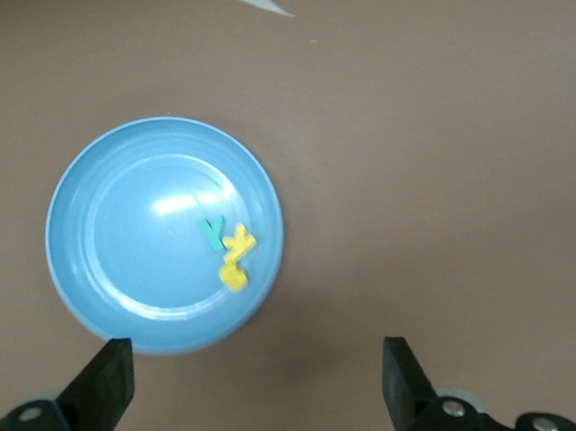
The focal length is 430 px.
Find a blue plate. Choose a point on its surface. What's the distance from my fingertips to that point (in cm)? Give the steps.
Where the fingertips would meet: at (259, 346), depth ≈ 16.4 cm
Blue plate: at (135, 264), depth ≈ 37.0 cm
Ahead = object depth - fingertip depth = 37.0 - 16.4 = 20.6 cm
Right of the fingertips ≈ -12.2 cm
Down from the fingertips ≈ 0.6 cm
Straight-line distance = sqrt(ahead^2 + right^2 + down^2) = sqrt(20.6^2 + (-12.2)^2 + 0.6^2) = 23.9 cm
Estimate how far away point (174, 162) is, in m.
0.379
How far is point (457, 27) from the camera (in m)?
0.404
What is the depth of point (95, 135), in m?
0.387
